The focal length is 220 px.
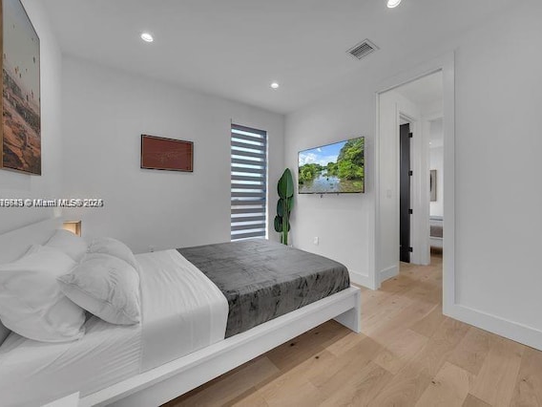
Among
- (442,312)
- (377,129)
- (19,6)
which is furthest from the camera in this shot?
(377,129)

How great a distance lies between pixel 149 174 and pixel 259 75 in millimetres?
1959

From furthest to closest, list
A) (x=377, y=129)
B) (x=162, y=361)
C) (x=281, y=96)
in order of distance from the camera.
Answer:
(x=281, y=96) > (x=377, y=129) > (x=162, y=361)

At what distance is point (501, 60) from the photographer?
5.84 feet

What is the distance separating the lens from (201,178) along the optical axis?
11.4 feet

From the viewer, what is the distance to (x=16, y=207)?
149cm

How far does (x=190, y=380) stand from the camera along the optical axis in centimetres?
122

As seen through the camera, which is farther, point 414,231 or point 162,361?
point 414,231

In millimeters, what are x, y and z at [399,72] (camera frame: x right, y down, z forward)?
(1505, -1531, 2492)

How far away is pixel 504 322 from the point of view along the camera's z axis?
70.0 inches

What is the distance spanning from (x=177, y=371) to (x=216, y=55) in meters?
2.84

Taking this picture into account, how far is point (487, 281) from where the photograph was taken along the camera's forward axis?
1.89 metres

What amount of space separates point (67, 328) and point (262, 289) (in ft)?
3.18

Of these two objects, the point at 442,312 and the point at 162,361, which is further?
the point at 442,312

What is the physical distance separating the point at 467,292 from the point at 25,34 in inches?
158

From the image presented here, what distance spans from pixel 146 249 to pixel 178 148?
1455 millimetres

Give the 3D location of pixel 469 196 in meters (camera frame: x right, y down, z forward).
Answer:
(1.89, -0.07, 1.98)

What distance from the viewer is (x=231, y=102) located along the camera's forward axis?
368cm

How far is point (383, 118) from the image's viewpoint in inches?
115

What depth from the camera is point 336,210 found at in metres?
3.33

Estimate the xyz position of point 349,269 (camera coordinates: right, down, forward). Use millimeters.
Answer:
(1150, 955, 3136)

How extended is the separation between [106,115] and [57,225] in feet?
4.55
